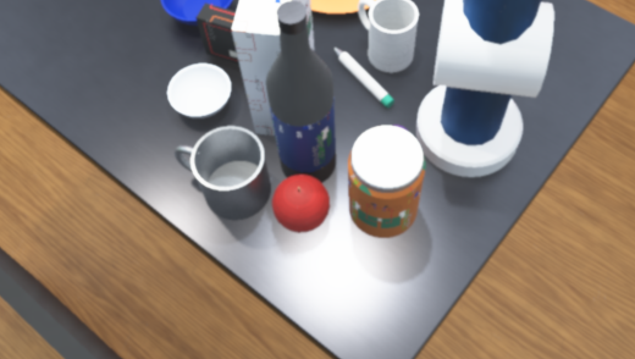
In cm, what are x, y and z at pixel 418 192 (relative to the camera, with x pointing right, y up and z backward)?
(11.7, -1.5, -81.1)

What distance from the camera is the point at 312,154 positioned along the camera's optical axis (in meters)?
0.856

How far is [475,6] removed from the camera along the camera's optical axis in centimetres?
71.5

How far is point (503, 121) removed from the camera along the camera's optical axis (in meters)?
0.922

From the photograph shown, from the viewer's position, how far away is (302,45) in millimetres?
708

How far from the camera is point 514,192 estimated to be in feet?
2.990

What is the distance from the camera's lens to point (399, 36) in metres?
0.939

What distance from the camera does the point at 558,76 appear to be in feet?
3.261

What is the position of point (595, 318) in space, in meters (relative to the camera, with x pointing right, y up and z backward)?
(0.624, -0.311, -1.570)

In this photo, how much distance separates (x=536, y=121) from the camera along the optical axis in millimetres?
960

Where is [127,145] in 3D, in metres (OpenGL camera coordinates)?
(-0.265, 0.047, -0.972)

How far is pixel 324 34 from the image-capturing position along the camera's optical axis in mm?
1049
